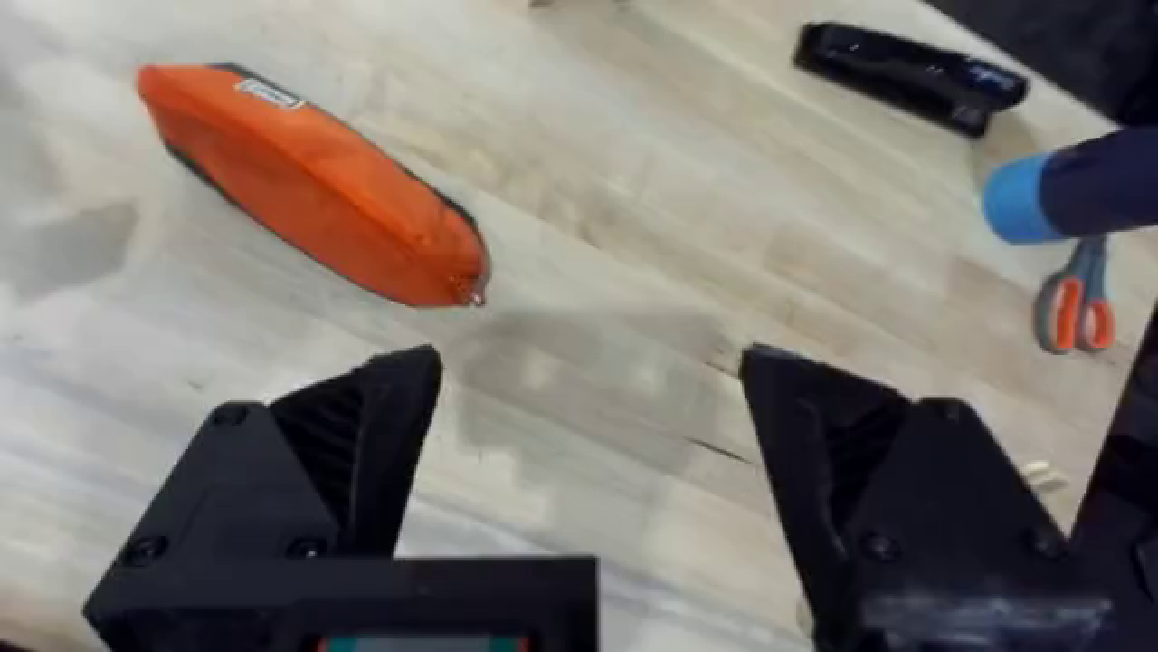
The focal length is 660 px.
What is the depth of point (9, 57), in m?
0.441
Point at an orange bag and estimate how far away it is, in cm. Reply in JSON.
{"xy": [266, 147], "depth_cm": 38.3}
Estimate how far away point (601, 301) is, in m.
0.513
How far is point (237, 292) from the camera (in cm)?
46.7
